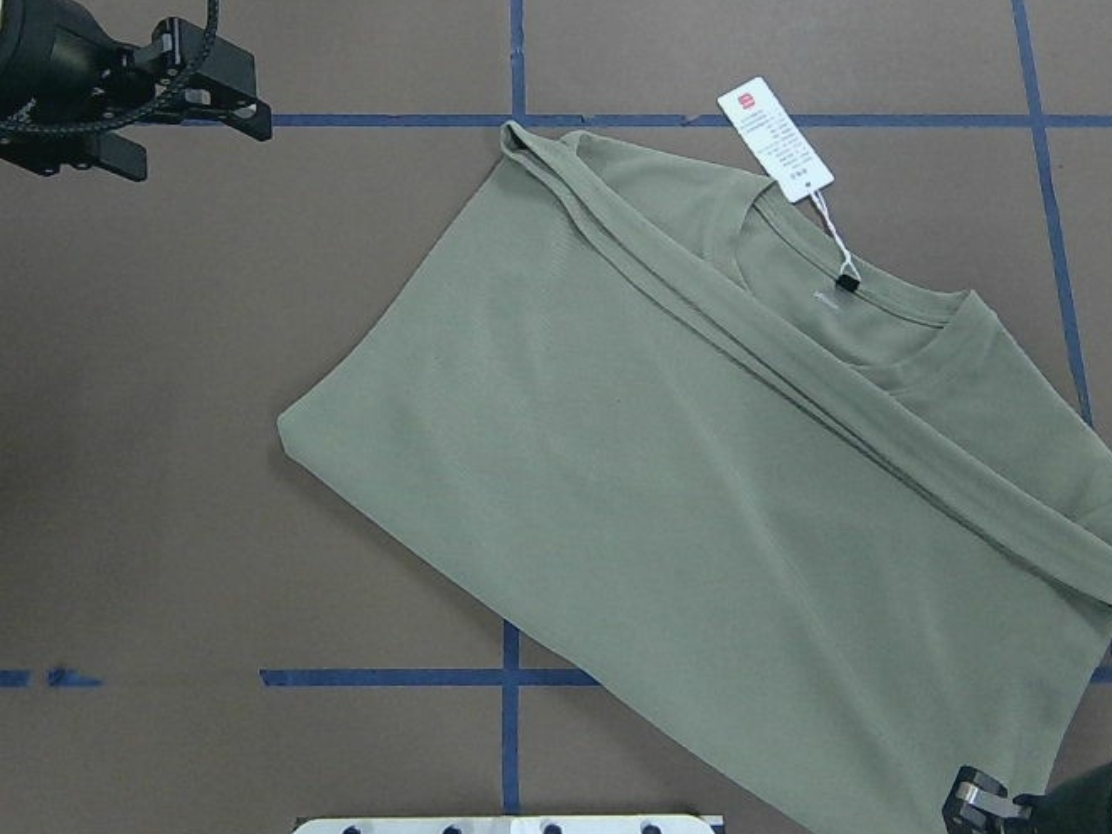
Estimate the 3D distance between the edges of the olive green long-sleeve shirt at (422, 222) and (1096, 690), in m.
0.54
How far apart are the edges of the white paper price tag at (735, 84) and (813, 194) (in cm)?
10.3
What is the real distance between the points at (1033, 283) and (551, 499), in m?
0.38
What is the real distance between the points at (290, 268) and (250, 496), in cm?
16.6
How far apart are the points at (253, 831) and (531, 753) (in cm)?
17.6
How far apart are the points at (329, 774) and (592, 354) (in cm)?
31.8
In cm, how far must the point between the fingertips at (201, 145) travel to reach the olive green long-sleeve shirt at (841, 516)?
47.6
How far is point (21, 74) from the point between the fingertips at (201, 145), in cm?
16.0
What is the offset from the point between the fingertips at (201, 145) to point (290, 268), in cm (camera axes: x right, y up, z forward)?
1.5, -7.3, 17.1
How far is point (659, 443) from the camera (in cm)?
80.3
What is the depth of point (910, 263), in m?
0.86
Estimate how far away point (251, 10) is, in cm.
93.3
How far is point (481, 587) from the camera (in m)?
0.76
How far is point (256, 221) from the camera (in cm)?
86.6
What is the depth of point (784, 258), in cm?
85.5
